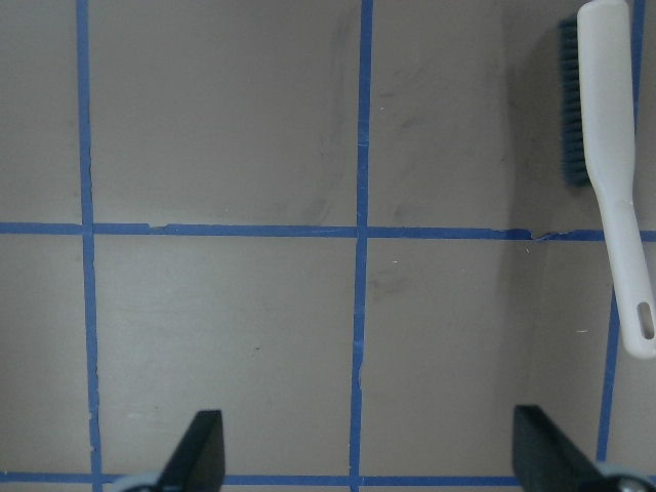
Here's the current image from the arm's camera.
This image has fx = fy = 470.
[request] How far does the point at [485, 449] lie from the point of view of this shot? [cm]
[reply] approx. 45.2 cm
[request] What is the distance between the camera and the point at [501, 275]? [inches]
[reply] approx. 17.1 in
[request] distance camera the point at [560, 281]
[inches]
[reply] approx. 17.1 in
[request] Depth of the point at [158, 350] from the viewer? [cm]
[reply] approx. 43.7 cm
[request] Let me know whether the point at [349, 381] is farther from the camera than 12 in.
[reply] yes
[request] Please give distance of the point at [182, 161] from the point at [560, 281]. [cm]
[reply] approx. 35.7 cm
